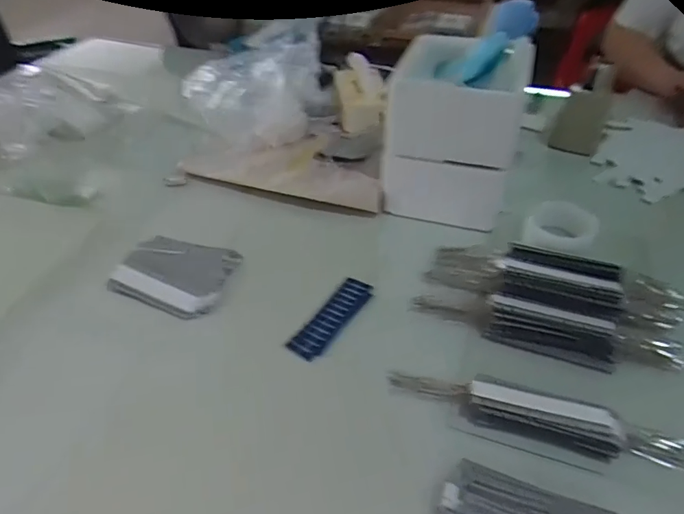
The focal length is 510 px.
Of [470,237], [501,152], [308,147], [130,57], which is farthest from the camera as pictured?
[130,57]

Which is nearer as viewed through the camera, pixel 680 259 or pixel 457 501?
pixel 457 501

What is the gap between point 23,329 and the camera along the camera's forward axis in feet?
1.848

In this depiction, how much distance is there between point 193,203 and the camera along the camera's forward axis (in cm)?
86.2

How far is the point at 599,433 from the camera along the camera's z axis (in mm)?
467

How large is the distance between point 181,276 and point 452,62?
1.533 feet

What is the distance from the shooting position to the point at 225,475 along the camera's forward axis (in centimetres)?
55.7

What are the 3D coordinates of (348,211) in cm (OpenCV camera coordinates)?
(1.0, -7.1, 78.3)

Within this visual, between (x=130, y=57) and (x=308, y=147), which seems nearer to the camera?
(x=308, y=147)

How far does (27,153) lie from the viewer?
0.869 meters

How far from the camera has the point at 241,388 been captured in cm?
59.6

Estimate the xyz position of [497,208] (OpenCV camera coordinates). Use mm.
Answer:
(210, -66, 692)

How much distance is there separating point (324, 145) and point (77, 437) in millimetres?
560

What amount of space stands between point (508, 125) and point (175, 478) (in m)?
0.553

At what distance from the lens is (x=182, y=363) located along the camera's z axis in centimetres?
60.2

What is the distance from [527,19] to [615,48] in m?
0.425

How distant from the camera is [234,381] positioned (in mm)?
599

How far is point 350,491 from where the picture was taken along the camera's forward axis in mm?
520

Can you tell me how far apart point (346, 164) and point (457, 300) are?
0.312 m

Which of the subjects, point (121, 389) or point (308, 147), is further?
point (308, 147)

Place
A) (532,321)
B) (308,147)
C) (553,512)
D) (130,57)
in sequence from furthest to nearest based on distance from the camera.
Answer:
(130,57)
(308,147)
(532,321)
(553,512)

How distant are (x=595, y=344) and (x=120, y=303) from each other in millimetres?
538

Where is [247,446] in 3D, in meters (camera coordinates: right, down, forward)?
(-0.106, 0.211, 0.570)
